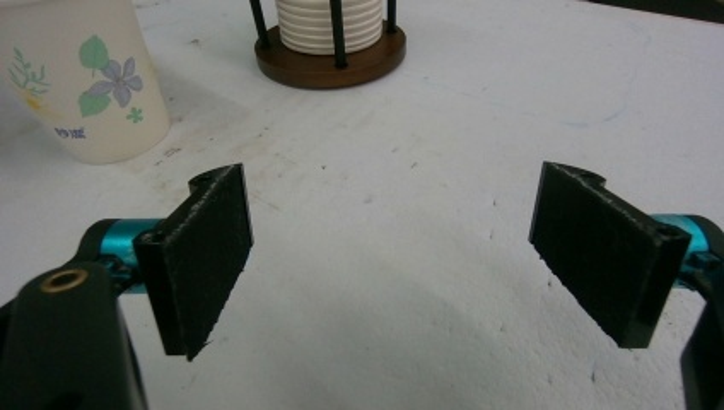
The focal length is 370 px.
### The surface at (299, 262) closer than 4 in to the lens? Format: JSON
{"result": false}

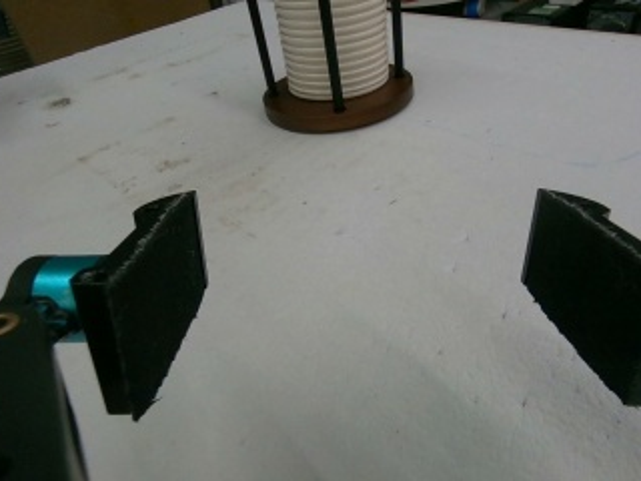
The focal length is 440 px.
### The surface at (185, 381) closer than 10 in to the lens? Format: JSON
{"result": true}

